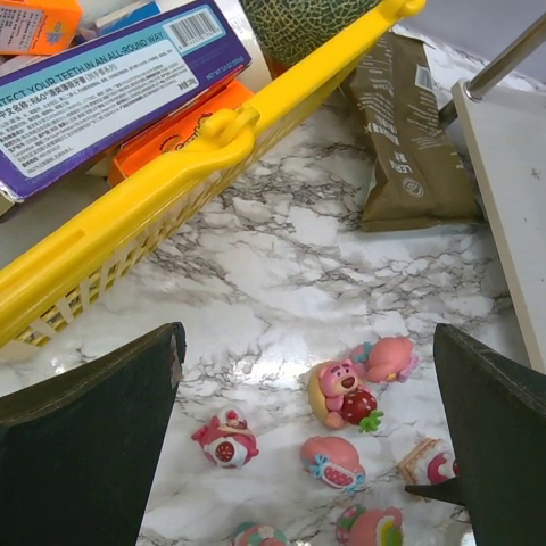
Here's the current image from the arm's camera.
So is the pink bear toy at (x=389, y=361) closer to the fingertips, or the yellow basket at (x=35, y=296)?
yellow basket
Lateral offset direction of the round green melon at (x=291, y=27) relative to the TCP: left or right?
left
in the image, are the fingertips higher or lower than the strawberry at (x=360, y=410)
Higher
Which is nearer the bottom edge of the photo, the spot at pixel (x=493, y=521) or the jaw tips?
The spot at pixel (x=493, y=521)
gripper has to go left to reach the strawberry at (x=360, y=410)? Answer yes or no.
No
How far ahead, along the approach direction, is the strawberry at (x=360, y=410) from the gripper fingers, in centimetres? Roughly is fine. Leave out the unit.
7
